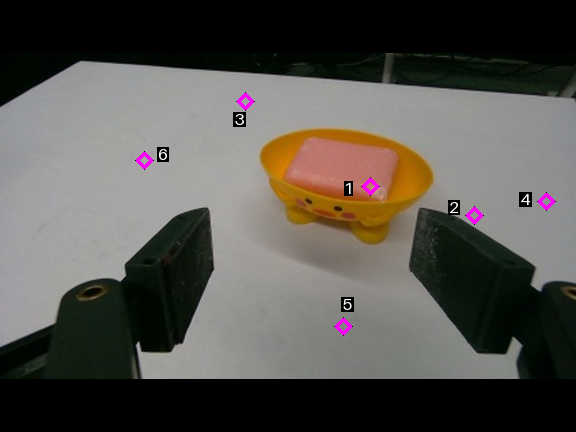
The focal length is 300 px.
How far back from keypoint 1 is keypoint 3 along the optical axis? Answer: Looks like 8 in.
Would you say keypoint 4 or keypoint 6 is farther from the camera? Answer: Keypoint 6 is further.
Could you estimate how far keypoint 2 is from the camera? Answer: Roughly 9 in from the viewpoint.
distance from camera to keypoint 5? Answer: Estimated at 8 in.
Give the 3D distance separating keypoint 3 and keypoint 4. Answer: About 14 in.
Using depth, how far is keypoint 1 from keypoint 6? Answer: 11 in or so.
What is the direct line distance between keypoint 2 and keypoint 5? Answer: Just about 6 in.
